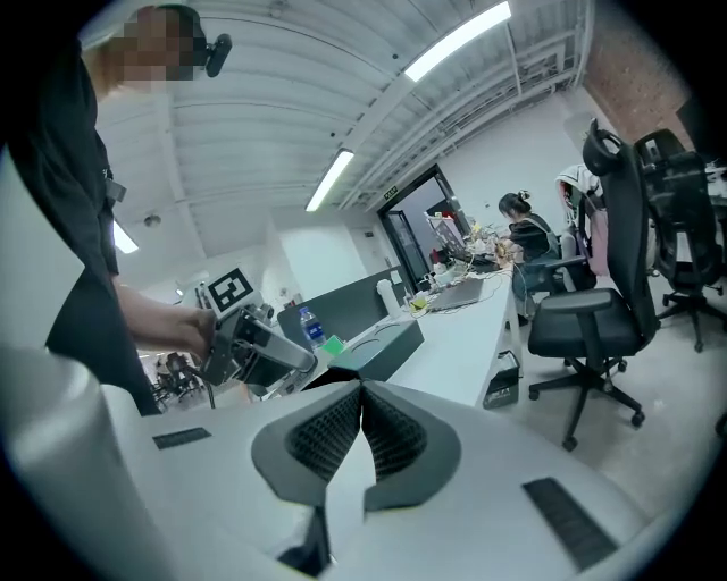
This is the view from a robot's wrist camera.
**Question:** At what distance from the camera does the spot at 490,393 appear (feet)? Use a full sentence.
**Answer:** In camera coordinates, the spot at 490,393 has a depth of 2.4 feet.

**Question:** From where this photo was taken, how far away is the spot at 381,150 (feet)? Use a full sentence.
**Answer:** The z-distance from the camera to the spot at 381,150 is 7.6 feet.

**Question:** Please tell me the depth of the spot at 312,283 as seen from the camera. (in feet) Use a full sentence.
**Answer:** Seen from the camera, the spot at 312,283 lies at a depth of 9.3 feet.

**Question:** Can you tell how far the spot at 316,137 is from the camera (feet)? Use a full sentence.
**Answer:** The camera sees the spot at 316,137 at a depth of 5.5 feet.

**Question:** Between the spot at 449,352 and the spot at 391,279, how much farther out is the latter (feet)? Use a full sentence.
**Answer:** Taking the spot at 449,352 as the reference, the spot at 391,279 is farther away by 2.1 feet.

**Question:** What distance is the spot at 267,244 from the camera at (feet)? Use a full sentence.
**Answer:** The estimated depth of the spot at 267,244 from the camera is 10.1 feet.

